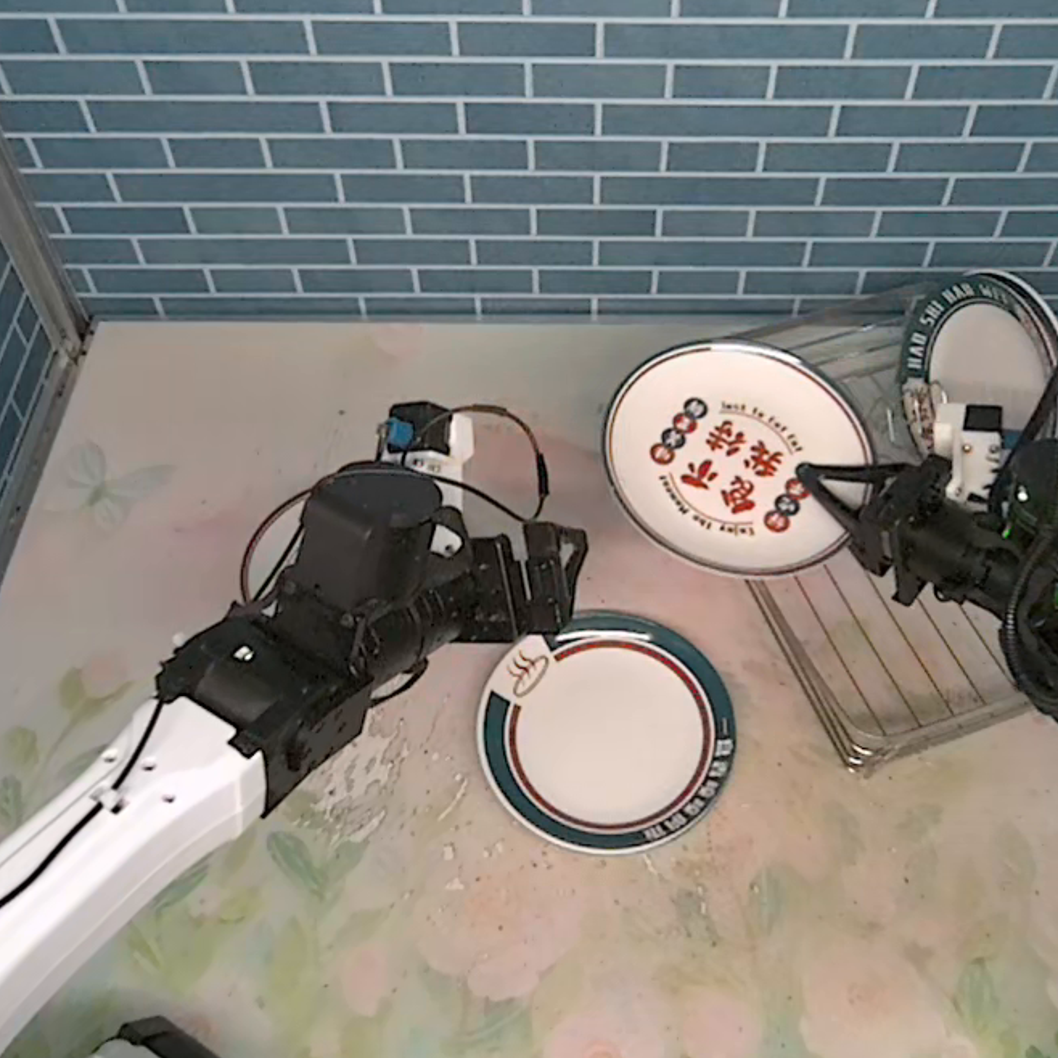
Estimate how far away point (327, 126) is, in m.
1.09
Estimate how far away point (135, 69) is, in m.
1.04
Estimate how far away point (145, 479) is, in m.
1.11
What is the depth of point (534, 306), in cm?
126.6
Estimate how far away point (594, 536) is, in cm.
78.7
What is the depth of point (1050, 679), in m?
0.68
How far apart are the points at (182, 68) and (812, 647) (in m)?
0.74
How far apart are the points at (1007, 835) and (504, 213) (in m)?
0.70
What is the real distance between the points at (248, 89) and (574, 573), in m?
0.58
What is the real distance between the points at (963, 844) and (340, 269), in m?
0.80
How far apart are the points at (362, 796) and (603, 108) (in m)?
0.63
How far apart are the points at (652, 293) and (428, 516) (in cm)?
69.1
